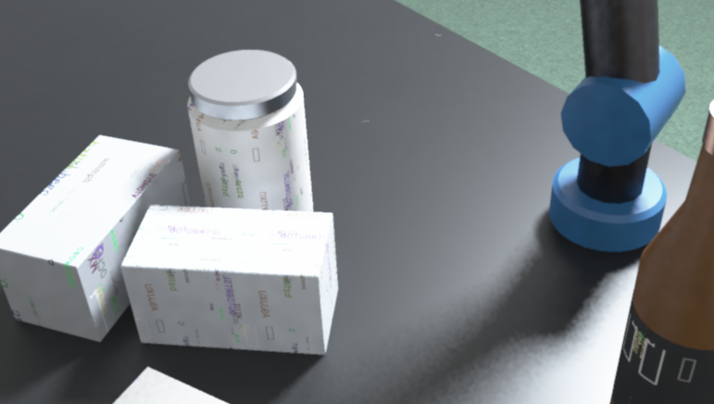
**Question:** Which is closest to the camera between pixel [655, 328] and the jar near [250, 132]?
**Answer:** Should be pixel [655, 328].

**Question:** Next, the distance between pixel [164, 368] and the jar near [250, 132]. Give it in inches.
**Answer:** That's roughly 6.6 inches.

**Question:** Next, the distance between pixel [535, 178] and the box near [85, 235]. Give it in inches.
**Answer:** 14.2 inches

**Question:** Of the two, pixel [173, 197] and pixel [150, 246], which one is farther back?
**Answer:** Pixel [173, 197] is the farther one.

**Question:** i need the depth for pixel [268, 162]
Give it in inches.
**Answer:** That's 24.4 inches.

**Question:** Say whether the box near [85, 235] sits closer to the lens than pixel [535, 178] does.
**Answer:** Yes.

